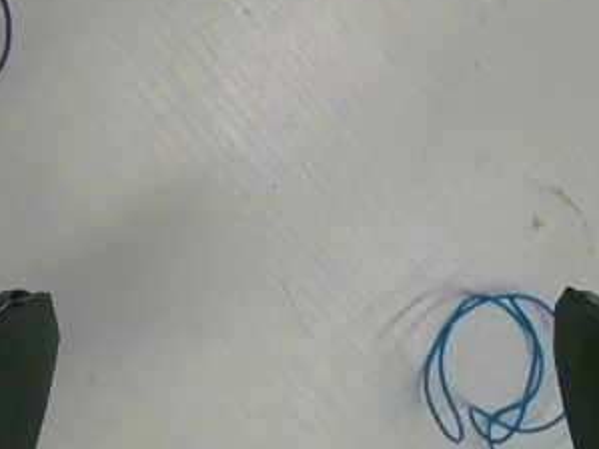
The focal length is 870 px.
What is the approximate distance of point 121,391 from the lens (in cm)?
30.6

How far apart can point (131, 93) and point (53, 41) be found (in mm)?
30

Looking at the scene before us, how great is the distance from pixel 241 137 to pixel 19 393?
0.604ft

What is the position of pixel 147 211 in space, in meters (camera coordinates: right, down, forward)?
(-0.052, -0.005, 0.300)

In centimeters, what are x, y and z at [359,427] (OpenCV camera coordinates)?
(2.3, 7.8, 33.6)

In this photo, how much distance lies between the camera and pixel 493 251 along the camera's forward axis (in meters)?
0.343

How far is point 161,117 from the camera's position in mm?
297

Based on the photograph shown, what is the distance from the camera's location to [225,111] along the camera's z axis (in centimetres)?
30.3

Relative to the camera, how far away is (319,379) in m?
0.328

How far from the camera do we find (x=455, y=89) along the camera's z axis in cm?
32.9

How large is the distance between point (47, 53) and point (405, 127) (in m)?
0.130

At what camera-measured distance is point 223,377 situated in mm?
317

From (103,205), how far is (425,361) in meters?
0.138

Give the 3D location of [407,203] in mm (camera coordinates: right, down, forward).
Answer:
(41, -8, 329)

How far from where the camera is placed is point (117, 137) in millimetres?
294

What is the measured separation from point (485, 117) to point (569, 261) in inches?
2.81

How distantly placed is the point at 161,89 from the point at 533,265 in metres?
0.164

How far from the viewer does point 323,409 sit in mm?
331
